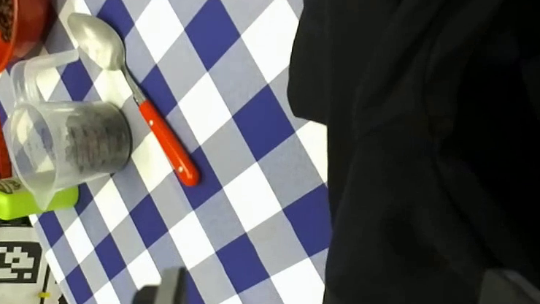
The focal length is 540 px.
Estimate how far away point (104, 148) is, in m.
0.471
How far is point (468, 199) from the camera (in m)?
0.210
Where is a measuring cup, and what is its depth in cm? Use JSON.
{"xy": [69, 139], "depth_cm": 44.2}
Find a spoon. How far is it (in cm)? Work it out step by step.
Position in the image: (98, 38)
Edge pixels: (76, 13), (198, 171)
Size in the image = sqrt((198 - 76)^2 + (171 - 13)^2) = 200 px
Physical size ≈ 17.8 cm
Depth = focal length * physical size / size in the image = 540 * 17.8 / 200 = 48.1 cm
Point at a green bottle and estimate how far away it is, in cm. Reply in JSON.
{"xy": [4, 201], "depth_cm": 52.5}
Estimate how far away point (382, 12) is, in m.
0.220
